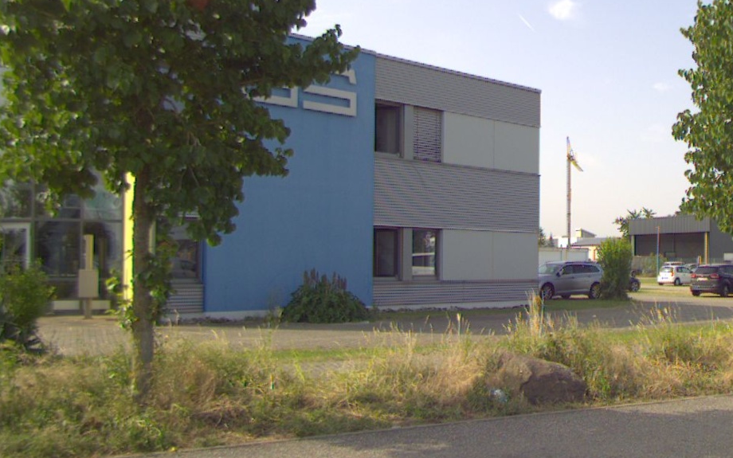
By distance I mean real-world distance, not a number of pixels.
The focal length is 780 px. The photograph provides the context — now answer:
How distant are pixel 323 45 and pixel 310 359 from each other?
442 cm

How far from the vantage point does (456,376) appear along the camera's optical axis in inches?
317

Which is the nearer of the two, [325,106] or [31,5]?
[31,5]

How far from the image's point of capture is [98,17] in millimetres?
6431

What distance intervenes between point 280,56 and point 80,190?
6.77 feet

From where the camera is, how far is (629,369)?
28.1ft

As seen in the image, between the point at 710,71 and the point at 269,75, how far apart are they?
6.08m

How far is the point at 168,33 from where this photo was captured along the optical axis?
6564 millimetres

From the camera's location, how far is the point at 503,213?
24.5m

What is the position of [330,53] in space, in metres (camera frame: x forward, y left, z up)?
(7.33, 0.29, 1.52)

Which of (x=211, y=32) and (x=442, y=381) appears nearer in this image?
(x=211, y=32)

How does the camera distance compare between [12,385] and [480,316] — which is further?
[480,316]

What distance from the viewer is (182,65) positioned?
23.9 ft

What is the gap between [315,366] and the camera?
9635 millimetres

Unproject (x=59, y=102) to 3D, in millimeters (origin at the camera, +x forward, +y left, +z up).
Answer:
(6641, 2290, 926)

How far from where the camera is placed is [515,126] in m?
24.9

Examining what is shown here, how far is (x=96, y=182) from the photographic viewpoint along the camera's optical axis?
8.22 meters

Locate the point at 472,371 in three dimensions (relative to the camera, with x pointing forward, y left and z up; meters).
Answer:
(7.97, -1.09, -1.41)

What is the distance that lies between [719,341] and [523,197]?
14.8m

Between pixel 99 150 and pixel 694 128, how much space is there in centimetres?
658

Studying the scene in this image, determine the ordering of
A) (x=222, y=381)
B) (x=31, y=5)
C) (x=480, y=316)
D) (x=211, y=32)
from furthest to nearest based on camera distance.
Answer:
(x=480, y=316) > (x=222, y=381) > (x=211, y=32) > (x=31, y=5)

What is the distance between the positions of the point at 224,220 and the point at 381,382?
7.44ft

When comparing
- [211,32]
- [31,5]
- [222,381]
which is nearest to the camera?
[31,5]
